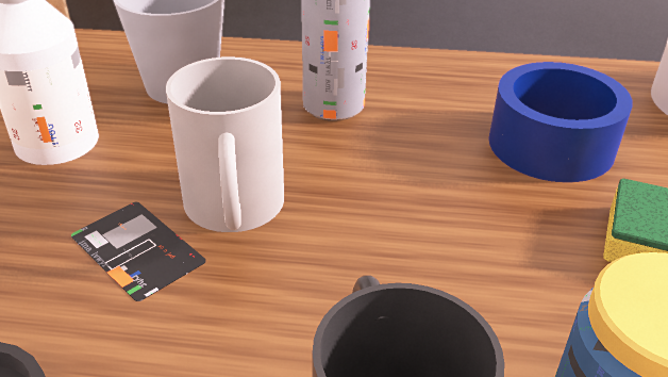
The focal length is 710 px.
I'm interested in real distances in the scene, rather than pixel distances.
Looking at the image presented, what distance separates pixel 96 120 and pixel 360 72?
0.739ft

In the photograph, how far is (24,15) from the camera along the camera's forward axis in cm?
49.0

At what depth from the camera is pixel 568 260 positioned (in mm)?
473

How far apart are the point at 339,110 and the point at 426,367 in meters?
0.305

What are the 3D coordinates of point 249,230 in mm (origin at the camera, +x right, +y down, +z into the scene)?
(-59, 29, 491)

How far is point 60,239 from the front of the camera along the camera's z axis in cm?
48.1

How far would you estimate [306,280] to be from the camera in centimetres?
45.4

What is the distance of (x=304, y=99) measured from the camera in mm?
603

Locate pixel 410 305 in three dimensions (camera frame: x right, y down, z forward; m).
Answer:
(0.033, 0.050, 0.305)

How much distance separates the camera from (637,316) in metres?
0.305

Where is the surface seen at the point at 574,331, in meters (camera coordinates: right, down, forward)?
(0.111, 0.066, 0.331)

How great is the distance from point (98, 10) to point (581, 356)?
7.677ft

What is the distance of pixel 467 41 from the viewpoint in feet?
7.304

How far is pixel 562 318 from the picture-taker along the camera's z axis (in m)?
0.432

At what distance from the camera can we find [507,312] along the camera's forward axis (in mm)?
436
